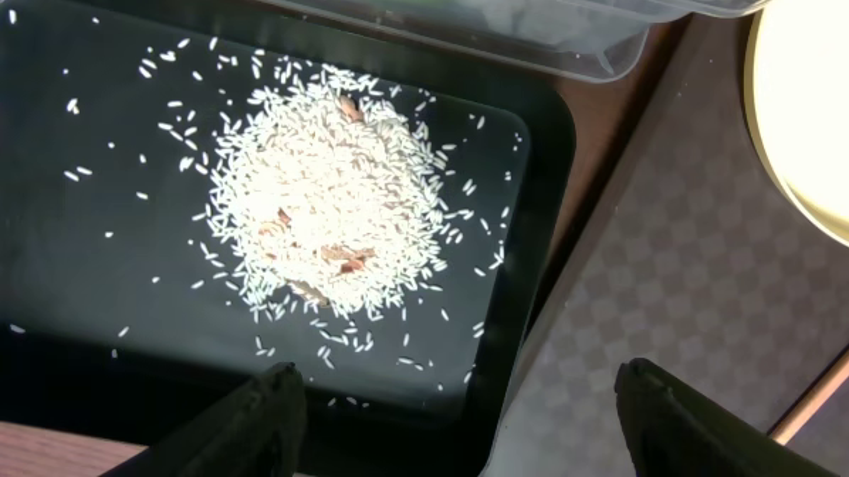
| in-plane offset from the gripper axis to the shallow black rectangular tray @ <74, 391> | 18.0 cm to the left, 9.4 cm down |
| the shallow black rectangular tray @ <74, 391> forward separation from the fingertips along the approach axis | 8.7 cm |
